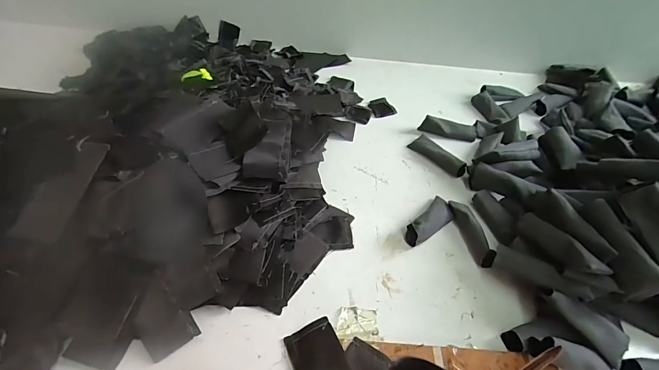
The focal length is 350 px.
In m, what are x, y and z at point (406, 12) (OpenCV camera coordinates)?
(0.225, -0.507, 1.032)

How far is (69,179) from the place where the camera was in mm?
375

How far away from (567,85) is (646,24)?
26.0 cm

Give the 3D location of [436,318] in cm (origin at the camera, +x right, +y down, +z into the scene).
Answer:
(13.2, 16.5, 43.6)

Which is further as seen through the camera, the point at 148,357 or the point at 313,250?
the point at 313,250

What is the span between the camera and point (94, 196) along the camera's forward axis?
1.205 ft

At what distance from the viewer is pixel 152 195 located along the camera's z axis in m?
0.388

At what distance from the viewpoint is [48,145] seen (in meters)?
0.399

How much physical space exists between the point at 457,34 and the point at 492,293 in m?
0.771

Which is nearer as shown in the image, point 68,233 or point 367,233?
point 68,233

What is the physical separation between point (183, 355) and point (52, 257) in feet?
0.543

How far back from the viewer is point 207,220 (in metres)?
0.399

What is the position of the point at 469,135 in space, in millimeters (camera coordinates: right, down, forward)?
(263, -94, 663)

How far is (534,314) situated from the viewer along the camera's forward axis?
1.458 feet

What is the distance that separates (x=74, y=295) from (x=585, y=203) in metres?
0.587

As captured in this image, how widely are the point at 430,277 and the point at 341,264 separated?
12.1 centimetres

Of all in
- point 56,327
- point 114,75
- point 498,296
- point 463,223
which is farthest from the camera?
point 114,75

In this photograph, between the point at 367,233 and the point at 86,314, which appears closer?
the point at 86,314

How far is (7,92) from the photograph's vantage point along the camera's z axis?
1.646 feet

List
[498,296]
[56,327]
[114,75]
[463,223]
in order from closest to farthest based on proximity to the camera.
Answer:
[56,327] < [498,296] < [463,223] < [114,75]

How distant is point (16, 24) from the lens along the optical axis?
3.715 feet

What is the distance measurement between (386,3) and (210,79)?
660 millimetres

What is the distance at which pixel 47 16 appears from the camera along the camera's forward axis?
121.7 cm
